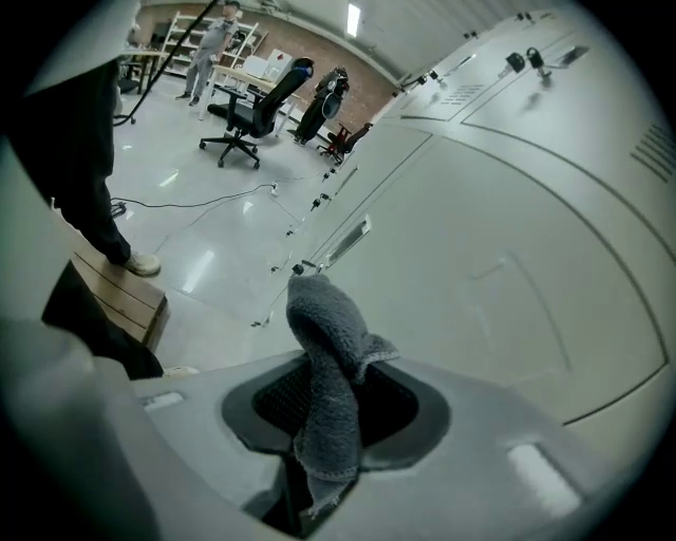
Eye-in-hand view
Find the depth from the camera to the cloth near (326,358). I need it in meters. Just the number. 0.082
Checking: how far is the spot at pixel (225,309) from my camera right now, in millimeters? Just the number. 672
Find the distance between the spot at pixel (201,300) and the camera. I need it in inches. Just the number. 24.3
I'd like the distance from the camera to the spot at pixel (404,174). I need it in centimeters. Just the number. 18.1
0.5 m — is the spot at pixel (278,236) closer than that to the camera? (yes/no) No.
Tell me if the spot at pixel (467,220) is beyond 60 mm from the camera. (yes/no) Yes.
